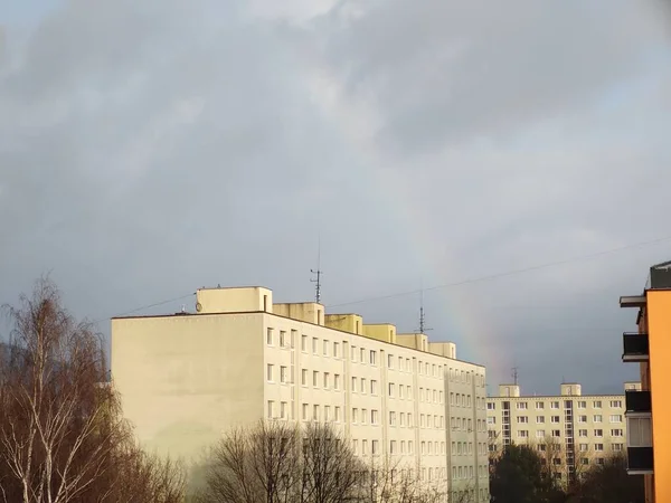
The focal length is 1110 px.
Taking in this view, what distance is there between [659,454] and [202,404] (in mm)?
35549

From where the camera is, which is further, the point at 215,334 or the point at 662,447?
the point at 215,334

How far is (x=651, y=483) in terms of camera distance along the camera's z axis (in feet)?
179

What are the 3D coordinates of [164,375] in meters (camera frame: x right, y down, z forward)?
(-11.83, 8.57, 76.88)

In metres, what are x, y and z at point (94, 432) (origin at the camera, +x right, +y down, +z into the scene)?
(-11.09, 8.31, 51.00)

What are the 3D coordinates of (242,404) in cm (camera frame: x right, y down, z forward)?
(-632, 1034, 7506)

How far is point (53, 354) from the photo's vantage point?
46.5 m

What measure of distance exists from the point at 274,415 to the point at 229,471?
6.02 m

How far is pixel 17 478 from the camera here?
49031 millimetres

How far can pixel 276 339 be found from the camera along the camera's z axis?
78.2 metres

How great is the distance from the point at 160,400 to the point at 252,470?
916cm

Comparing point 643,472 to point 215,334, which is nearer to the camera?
point 643,472

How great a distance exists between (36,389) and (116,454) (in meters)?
10.7

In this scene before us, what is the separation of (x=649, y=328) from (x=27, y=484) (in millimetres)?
27771

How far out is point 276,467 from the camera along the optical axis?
7031 cm

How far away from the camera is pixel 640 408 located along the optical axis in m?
51.1

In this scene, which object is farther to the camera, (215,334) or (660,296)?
(215,334)

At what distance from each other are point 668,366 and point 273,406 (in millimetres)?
33587

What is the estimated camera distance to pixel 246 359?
248 feet

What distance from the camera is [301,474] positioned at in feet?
244

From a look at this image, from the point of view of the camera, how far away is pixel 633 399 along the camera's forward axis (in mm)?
51469
